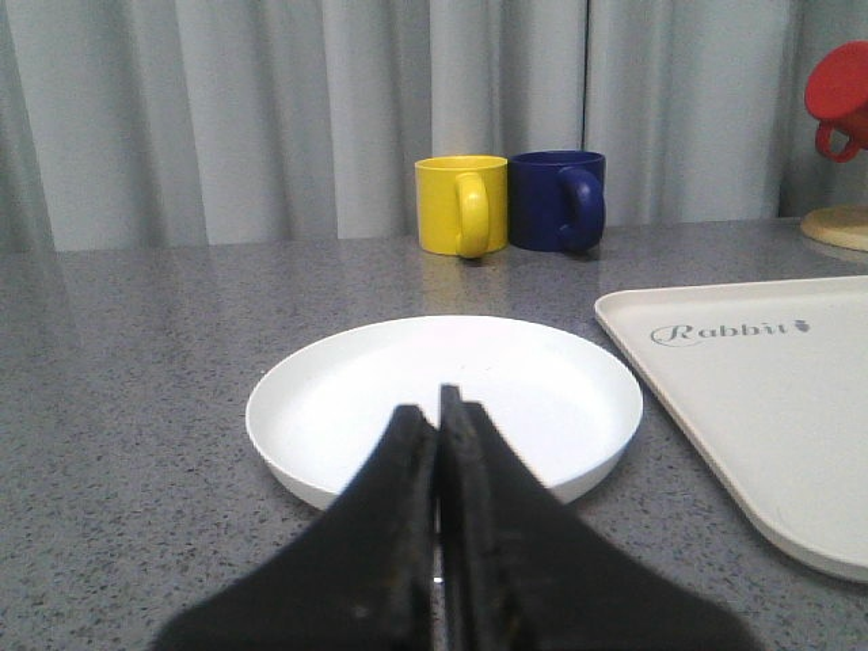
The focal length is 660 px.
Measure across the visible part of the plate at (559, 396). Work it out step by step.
Physical size ~ 17.8 cm
Edge pixels: (247, 415), (641, 404)
Apparent size = sqrt((641 - 247)**2 + (415 - 404)**2) = 394 px
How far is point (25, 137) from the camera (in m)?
0.672
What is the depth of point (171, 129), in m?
0.668
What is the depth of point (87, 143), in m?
0.658
